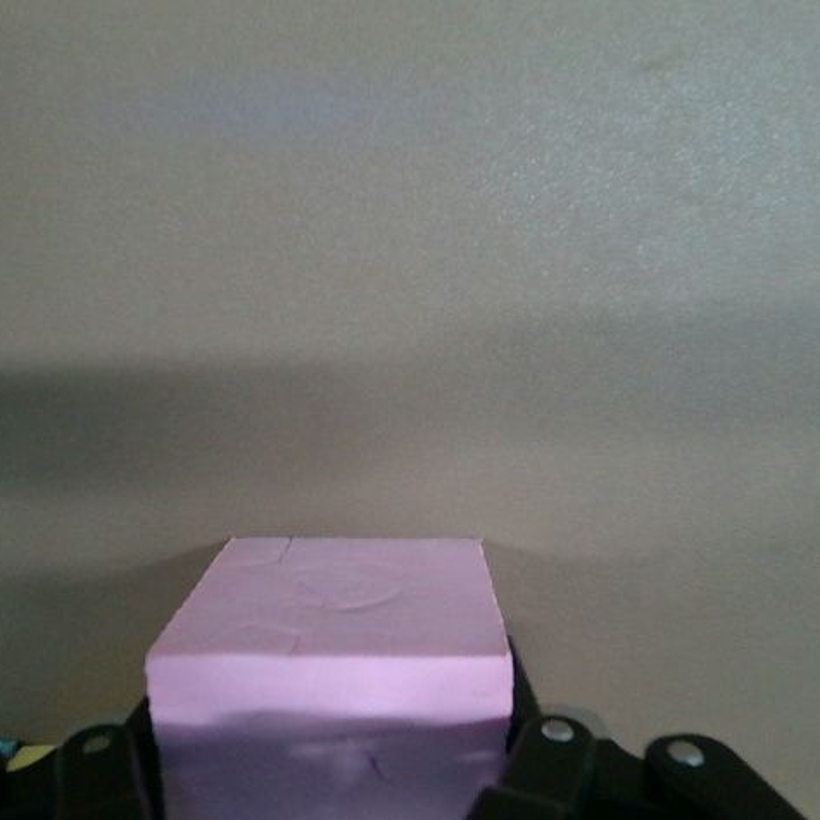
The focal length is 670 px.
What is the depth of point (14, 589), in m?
0.171
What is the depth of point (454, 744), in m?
0.109
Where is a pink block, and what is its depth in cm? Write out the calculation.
Position in the image: (328, 677)
Edge pixels: (147, 683), (511, 683)
Apparent size = 511 − 147 = 364 px
Real size ≈ 5.9 cm
Depth = focal length × real size ÷ apparent size = 670 × 5.9 ÷ 364 = 10.9 cm
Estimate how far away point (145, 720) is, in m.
0.120
